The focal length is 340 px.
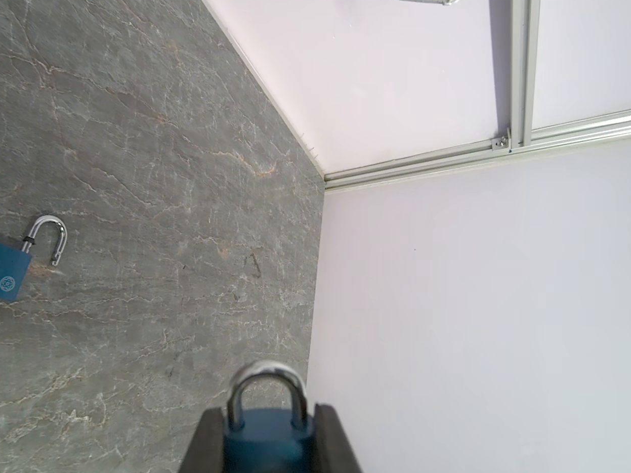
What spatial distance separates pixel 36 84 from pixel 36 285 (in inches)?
6.30

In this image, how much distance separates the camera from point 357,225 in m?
0.81

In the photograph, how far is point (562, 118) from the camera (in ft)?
2.25

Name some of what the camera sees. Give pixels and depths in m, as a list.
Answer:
- blue padlock [268,461]: 0.074 m

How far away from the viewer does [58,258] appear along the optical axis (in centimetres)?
25.8

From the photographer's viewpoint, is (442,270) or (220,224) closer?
(220,224)

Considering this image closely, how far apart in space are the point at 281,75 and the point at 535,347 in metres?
0.60

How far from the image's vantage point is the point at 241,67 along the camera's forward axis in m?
0.55

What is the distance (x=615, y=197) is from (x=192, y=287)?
0.70m

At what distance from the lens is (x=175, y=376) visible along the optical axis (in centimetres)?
36.9

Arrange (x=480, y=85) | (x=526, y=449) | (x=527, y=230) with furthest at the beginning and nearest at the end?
(x=527, y=230), (x=480, y=85), (x=526, y=449)

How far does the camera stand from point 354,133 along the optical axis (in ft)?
2.48

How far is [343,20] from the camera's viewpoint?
54.0 cm

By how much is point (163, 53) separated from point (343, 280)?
541 millimetres

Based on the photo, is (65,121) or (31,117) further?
(65,121)

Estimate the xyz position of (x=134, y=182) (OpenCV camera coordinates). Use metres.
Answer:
(-0.195, -0.055, 0.340)

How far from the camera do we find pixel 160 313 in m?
0.36

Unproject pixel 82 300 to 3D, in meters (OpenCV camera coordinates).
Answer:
(-0.210, 0.054, 0.277)
